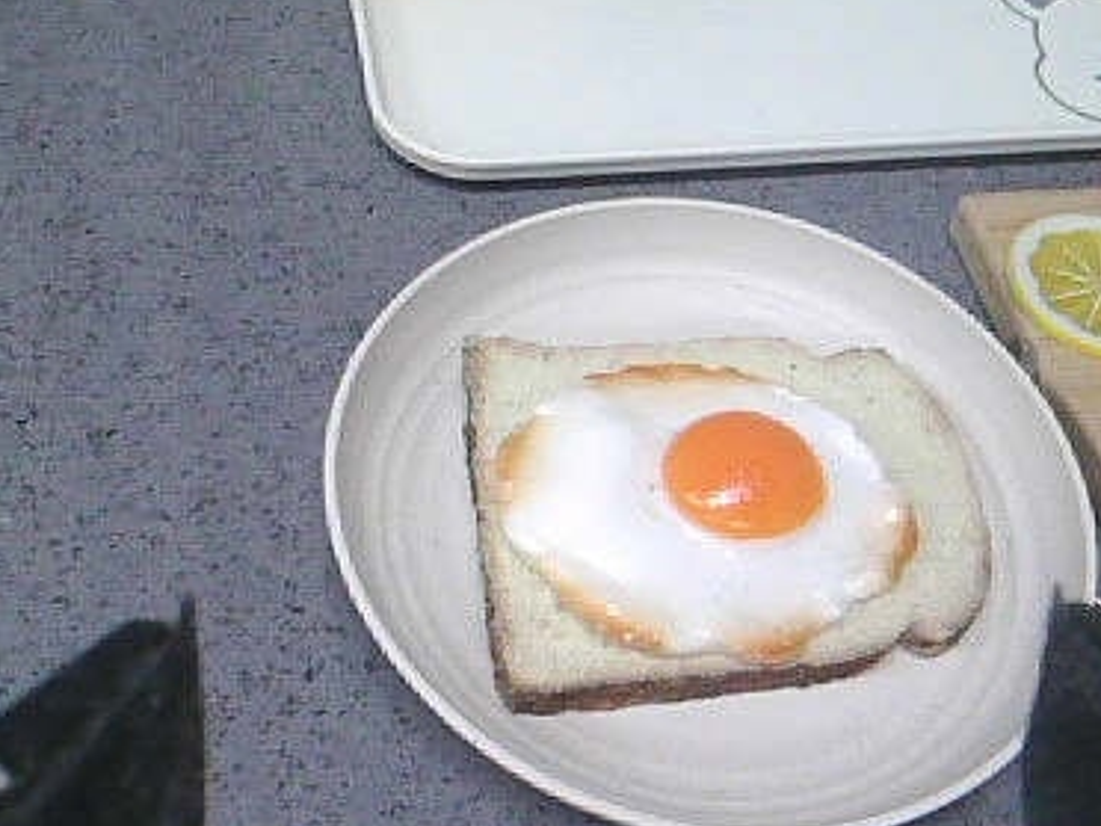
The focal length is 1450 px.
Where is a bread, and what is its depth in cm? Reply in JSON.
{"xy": [557, 661], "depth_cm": 34.1}
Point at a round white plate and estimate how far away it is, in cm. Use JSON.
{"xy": [839, 759], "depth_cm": 34.9}
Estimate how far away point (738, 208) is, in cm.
43.7
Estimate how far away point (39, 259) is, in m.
0.420
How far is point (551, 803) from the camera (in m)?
0.337
